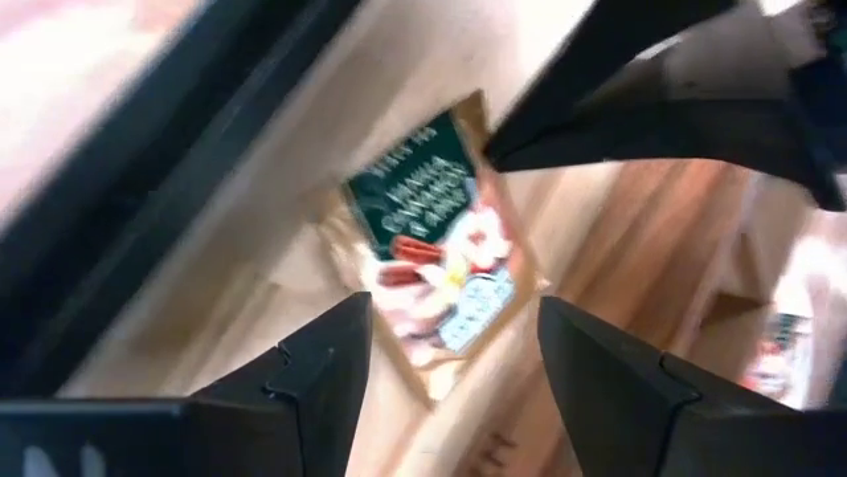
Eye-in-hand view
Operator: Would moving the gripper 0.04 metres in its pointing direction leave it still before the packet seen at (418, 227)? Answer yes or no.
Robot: No
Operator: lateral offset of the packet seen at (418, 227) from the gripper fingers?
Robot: Left by 0.5 inches
